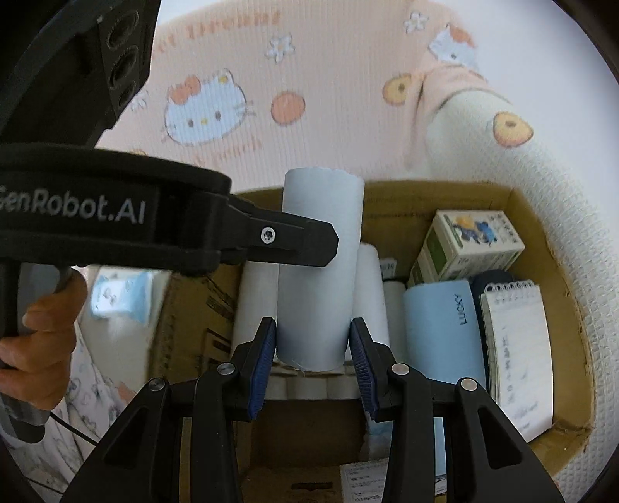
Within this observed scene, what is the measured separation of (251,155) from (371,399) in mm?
486

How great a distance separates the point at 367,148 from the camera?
413 millimetres

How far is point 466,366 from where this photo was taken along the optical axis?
13.1cm

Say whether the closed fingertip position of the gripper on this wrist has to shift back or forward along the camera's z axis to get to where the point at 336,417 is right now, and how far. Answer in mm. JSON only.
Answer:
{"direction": "forward", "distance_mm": 87}

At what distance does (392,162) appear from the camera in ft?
1.320

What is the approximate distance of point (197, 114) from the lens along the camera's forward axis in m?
0.376

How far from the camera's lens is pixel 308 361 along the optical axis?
0.383 feet

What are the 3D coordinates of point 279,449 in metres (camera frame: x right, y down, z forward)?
(-0.034, 0.211, 0.198)

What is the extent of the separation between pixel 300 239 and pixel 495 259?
178mm

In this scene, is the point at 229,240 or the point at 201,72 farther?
the point at 201,72

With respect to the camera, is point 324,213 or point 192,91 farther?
point 192,91

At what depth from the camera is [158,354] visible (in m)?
0.110

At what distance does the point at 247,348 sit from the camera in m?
0.094

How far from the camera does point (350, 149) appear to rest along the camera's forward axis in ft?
1.442

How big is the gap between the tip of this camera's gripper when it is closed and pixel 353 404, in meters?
0.160

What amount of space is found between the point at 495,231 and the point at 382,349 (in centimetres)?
16.3

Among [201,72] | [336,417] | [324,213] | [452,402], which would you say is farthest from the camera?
[201,72]

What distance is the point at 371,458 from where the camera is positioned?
153 millimetres

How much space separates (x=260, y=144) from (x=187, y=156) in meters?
0.160

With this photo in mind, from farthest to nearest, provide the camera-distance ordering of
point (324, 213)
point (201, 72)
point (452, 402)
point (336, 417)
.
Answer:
point (201, 72) > point (336, 417) > point (324, 213) > point (452, 402)

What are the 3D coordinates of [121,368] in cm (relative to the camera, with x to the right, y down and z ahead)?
(-31.8, 18.7, 27.4)

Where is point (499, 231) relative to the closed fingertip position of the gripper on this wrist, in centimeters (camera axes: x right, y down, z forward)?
(16.8, -6.0, 3.2)

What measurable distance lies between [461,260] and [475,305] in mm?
40

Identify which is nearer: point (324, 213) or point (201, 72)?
point (324, 213)

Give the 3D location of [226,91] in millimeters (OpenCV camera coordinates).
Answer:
(-163, -327, 361)

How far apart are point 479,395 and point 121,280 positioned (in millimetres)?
528

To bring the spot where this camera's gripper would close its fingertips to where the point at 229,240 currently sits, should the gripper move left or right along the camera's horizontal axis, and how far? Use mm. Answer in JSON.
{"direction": "left", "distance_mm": 24}
